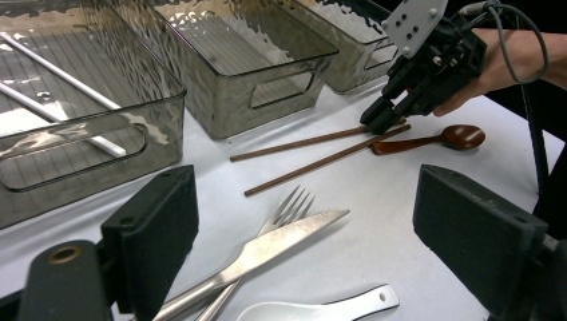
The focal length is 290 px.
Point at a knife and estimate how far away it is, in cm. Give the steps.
Pixel: (270, 244)
Endpoints: (242, 250), (254, 269)
Apparent size = √((254 − 242)² + (269 − 250)²) = 22 px
Real size ≈ 1.6 cm
Distance from the camera = focal length × real size / apparent size = 290 × 1.6 / 22 = 21.1 cm
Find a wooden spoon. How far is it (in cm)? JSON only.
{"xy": [462, 137], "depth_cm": 37.2}
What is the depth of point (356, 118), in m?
0.37
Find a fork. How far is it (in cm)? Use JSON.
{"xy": [286, 214], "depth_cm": 25.0}
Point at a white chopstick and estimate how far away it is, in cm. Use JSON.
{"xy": [28, 104], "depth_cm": 25.7}
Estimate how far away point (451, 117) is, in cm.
43.7
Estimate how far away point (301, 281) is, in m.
0.22
